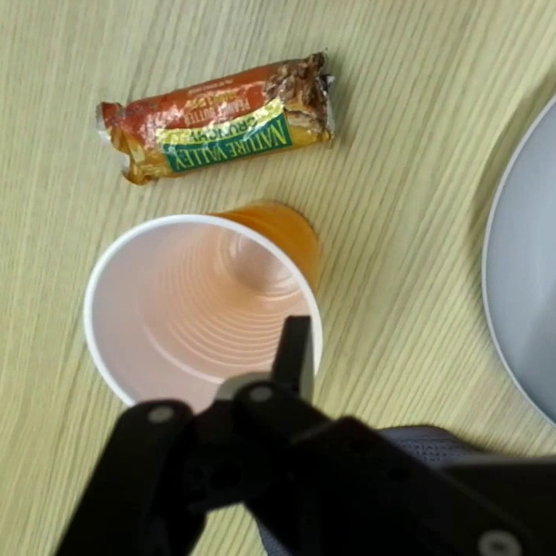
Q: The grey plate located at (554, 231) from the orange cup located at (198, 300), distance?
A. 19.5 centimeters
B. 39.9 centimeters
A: A. 19.5 centimeters
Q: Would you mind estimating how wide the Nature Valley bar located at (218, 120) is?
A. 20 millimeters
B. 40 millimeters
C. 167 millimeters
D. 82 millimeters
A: B. 40 millimeters
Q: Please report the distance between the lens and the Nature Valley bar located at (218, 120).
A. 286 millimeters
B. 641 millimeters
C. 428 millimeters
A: A. 286 millimeters
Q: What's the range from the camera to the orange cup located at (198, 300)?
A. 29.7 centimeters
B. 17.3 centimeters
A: A. 29.7 centimeters
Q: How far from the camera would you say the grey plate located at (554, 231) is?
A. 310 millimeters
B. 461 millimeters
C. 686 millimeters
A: A. 310 millimeters
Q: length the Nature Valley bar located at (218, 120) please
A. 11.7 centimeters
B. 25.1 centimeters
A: A. 11.7 centimeters
